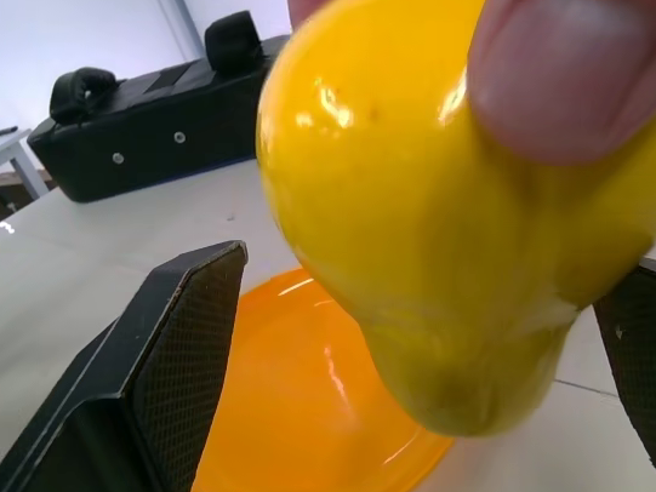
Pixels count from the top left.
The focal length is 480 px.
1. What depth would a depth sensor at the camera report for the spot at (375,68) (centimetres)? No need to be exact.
It's 6 cm away.
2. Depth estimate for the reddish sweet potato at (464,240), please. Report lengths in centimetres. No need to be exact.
I can't answer that: there isn't a reddish sweet potato in the photo.
